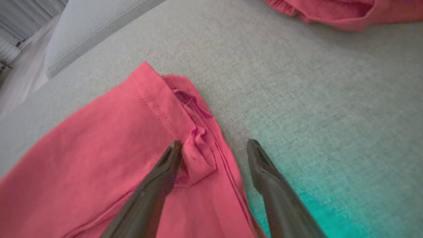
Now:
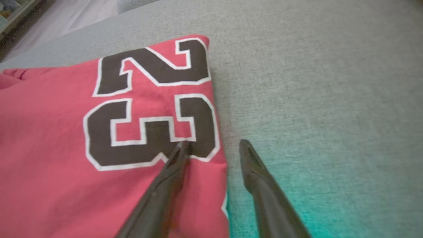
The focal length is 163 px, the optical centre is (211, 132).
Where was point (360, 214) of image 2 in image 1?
out of view
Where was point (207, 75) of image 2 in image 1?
moved
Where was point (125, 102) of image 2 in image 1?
moved
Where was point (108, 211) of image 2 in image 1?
out of view
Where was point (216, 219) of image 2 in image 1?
out of view
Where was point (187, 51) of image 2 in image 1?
moved
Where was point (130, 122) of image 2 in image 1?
moved
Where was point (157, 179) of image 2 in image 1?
on the gripper
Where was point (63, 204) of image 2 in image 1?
out of view
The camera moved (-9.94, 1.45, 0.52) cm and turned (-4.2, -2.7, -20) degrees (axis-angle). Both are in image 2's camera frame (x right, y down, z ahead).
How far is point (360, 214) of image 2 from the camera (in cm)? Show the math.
Match in image 1: out of view, so can't triangulate
Depth: about 8.1 cm
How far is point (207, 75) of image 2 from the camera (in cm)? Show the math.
Match in image 1: it moved, so can't triangulate
Depth: about 10.5 cm
